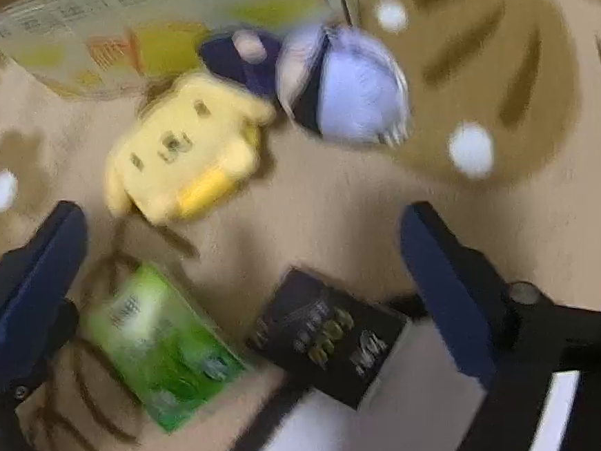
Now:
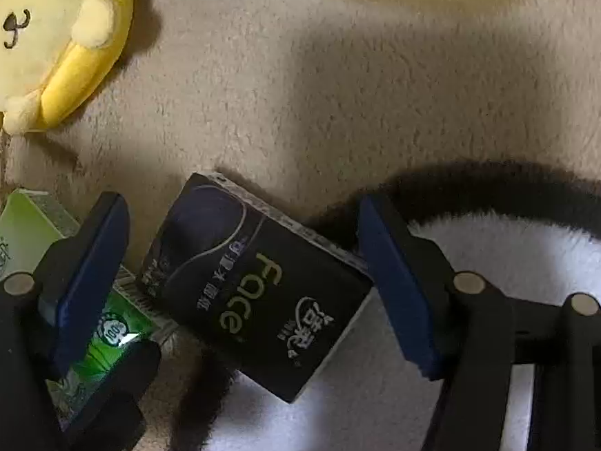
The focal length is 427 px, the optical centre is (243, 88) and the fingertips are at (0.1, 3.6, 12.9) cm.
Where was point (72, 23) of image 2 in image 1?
[222, 156]
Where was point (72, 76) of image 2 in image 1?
[211, 191]
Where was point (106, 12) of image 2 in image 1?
[249, 154]
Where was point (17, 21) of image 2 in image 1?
[178, 142]
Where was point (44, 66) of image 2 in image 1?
[191, 180]
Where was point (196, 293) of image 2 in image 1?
[292, 339]
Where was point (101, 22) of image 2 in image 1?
[244, 160]
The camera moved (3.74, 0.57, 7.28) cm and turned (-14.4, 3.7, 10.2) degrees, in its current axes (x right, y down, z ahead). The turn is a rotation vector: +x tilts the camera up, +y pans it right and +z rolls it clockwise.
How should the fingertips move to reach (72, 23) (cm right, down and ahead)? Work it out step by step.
Match in image 1: (222, 156)
Lens distortion: too large to triangulate
Depth ≈ 14.5 cm
Right of the camera ≈ -6.2 cm
Down from the camera ≈ -2.4 cm
From the fingertips = (right, down, depth) − fingertips = (-6.2, -2.4, 14.5) − (0.1, 3.6, 12.9) = (-6.3, -6.0, 1.6) cm
Would closing now pinch that exact spot? no
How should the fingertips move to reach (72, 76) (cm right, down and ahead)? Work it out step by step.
Match in image 1: (211, 191)
Lens distortion: too large to triangulate
Depth ≈ 15.2 cm
Right of the camera ≈ -6.5 cm
Down from the camera ≈ -0.5 cm
From the fingertips = (right, down, depth) − fingertips = (-6.5, -0.5, 15.2) − (0.1, 3.6, 12.9) = (-6.6, -4.1, 2.3) cm
Would closing now pinch that exact spot? no
